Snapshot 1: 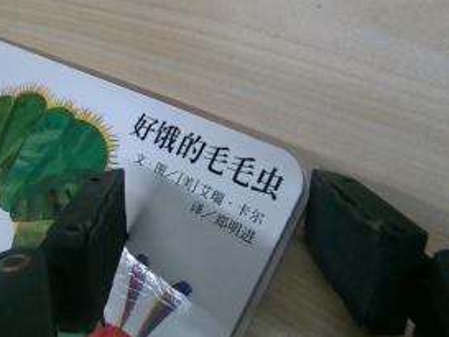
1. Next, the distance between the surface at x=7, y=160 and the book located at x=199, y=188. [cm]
9.4
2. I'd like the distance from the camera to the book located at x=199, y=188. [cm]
12.1
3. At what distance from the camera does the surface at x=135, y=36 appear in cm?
14.8
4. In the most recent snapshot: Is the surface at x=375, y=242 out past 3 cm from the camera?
yep
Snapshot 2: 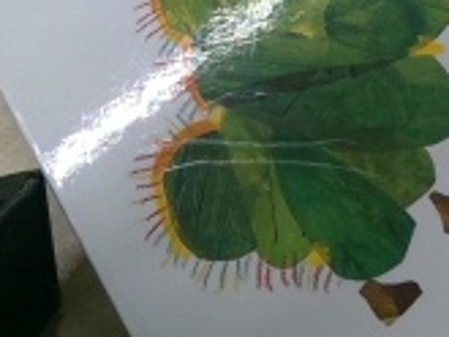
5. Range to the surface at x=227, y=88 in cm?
7.8
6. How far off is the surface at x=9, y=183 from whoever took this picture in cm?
8.2
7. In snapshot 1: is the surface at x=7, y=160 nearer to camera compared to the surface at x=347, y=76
nope
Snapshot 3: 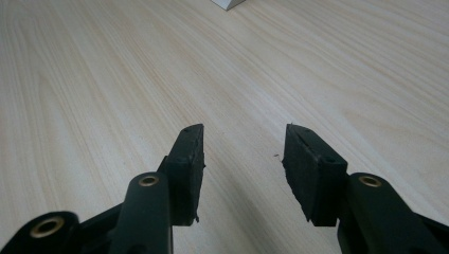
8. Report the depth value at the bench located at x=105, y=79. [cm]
19.8
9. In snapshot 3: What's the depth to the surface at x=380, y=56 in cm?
18.9
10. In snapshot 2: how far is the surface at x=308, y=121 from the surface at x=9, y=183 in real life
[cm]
4.0
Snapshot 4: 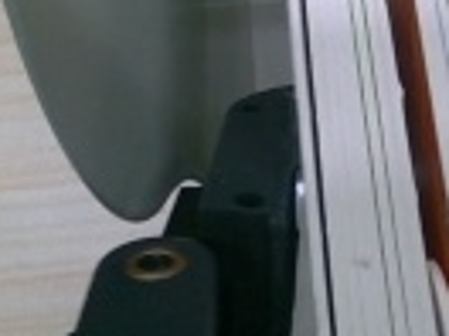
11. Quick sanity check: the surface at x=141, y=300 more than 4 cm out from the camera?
yep
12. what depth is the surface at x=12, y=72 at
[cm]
24.1
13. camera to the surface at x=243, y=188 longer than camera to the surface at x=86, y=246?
nope
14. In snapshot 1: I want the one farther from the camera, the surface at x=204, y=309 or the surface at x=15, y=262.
surface at x=204, y=309
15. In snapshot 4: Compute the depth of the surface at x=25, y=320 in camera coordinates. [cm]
20.4
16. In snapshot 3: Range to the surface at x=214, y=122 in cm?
16.8
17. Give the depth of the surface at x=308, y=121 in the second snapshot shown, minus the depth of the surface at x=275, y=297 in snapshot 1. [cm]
-3.6
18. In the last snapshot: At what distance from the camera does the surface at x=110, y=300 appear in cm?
6.9
